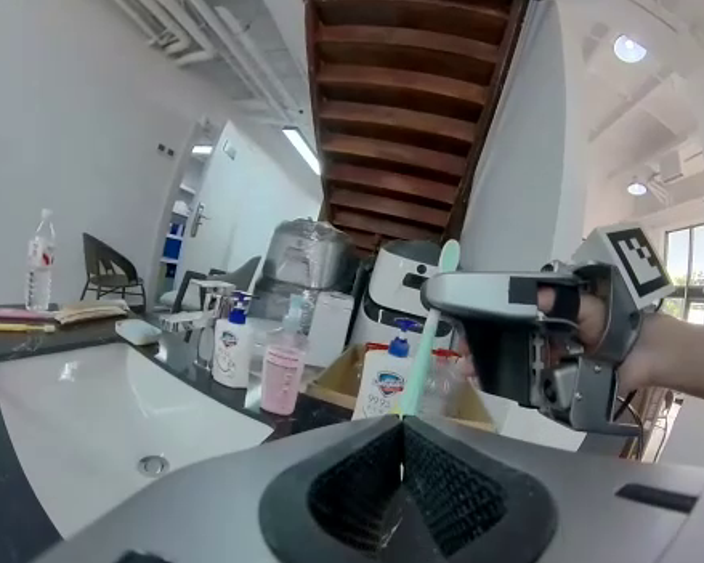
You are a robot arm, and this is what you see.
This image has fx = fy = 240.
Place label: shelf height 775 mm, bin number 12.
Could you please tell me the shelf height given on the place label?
The shelf height is 775 mm.
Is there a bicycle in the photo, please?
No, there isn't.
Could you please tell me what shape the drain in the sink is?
Round
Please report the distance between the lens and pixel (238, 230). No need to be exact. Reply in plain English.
I'd estimate 3.0 m.
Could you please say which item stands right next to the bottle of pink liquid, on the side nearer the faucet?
A white pump bottle with a blue top stands next to the bottle of pink liquid.
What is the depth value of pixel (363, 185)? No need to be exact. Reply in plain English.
Pixel (363, 185) sits about 2.1 m away.
